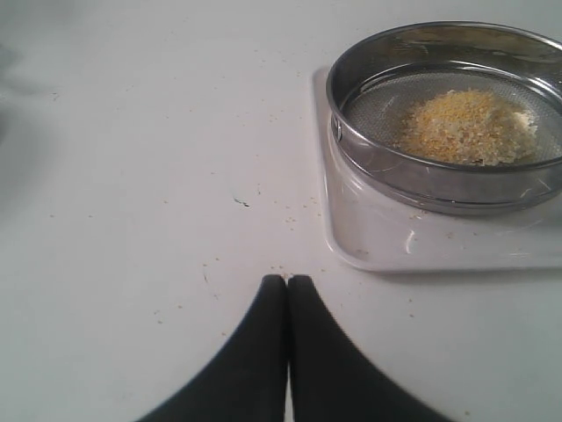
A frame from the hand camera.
Q1. How would the fingertips need to move, in mm along the camera axes x forward, y left, z up, to reach the sieve? Give x, y, z.
A1. (307, -125, 155)

